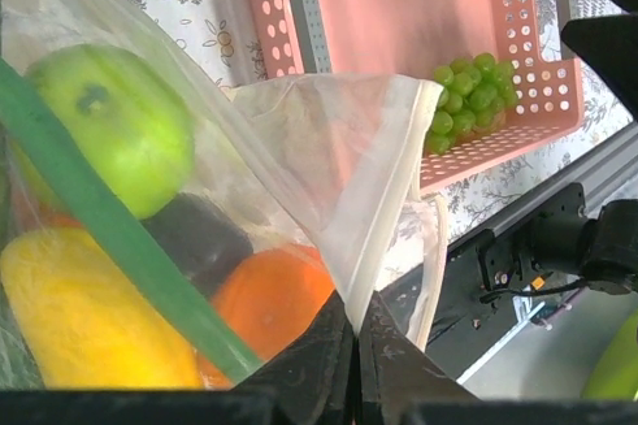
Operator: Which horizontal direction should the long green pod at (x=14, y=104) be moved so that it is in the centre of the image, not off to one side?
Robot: Right
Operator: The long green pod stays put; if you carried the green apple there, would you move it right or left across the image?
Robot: Left
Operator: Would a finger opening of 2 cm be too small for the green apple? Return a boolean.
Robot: True
